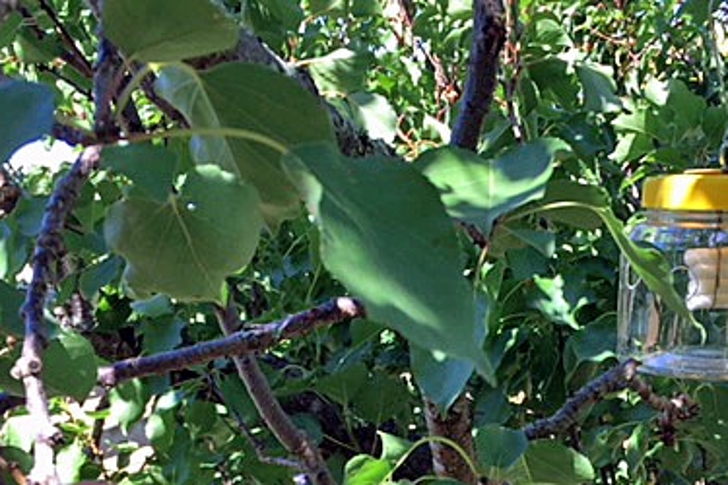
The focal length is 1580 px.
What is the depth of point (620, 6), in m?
1.41
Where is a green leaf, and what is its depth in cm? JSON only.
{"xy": [393, 249], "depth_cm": 36.3}
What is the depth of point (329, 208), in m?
0.36
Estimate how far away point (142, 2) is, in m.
0.43
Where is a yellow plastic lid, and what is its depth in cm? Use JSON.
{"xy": [723, 191], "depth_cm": 74.3}
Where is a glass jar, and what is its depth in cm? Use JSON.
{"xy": [719, 276], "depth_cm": 98.3}
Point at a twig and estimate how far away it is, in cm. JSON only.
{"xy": [33, 309], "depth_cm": 40.7}
